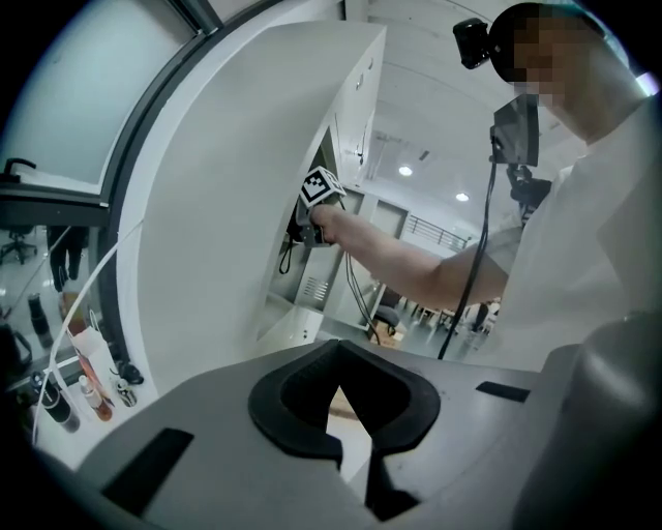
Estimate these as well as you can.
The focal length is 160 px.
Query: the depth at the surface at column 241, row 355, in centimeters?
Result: 22.6 centimeters
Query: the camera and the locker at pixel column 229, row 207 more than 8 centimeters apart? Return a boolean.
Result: True
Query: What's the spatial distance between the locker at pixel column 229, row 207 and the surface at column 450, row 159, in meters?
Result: 5.632 meters
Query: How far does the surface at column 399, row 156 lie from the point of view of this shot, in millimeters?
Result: 4359 millimeters
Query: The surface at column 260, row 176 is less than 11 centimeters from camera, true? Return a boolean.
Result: False
